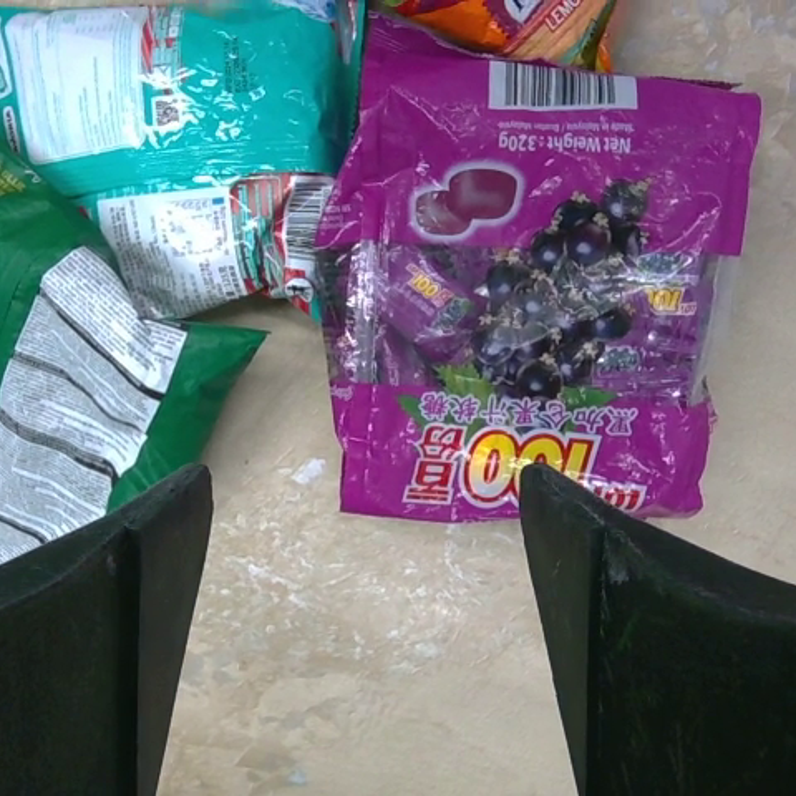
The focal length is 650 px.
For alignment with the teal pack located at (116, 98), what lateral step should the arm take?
Left: 0.095 metres.
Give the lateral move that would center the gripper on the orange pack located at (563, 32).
Right: 0.073 metres.
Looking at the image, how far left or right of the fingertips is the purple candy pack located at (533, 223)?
Right: 0.056 metres.
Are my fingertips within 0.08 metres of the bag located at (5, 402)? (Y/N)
N.
